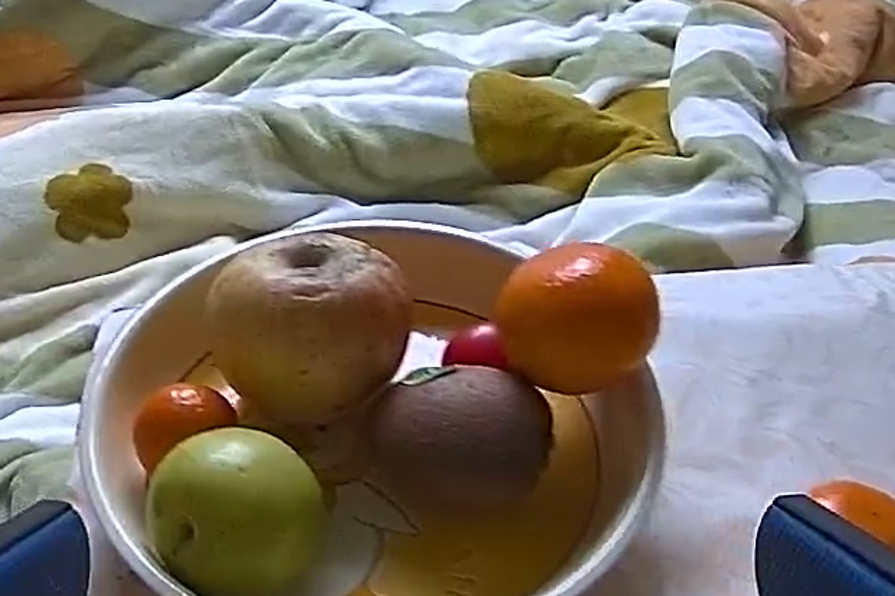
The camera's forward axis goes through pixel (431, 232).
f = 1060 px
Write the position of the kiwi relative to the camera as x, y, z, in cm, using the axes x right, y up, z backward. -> (1.3, -5.2, -33.0)
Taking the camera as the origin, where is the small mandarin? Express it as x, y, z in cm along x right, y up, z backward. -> (-7.7, -5.0, -33.7)
